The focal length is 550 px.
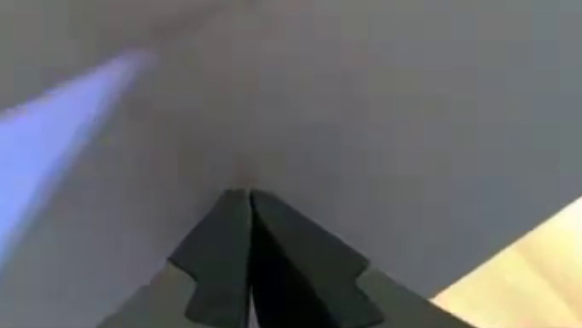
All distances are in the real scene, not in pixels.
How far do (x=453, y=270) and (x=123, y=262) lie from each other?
0.067 metres

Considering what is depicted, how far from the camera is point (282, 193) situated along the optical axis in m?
0.109

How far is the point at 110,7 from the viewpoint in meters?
0.094

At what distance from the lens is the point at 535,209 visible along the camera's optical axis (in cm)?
12.3

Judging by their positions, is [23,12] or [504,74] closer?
[23,12]

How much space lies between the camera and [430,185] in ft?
0.381

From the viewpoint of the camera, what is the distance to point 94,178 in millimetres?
100

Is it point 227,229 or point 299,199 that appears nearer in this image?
point 227,229

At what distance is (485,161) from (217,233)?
2.42 inches

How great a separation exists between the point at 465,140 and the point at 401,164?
0.014m

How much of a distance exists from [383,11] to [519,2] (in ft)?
0.091

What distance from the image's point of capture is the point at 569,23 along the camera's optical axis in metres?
0.117

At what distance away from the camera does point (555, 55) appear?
0.118 metres

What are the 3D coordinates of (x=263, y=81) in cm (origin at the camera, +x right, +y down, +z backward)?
(-0.5, -1.6, -10.4)

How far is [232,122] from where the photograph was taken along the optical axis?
4.09 inches

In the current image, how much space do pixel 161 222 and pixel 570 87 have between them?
3.39 inches

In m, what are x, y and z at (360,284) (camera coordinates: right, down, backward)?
(0.008, 0.015, -0.071)

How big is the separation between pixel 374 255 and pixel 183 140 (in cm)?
4.4

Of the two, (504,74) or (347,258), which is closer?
(347,258)

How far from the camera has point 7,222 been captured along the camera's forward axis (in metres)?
0.097

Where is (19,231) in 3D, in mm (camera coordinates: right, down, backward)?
(-51, 13, -98)
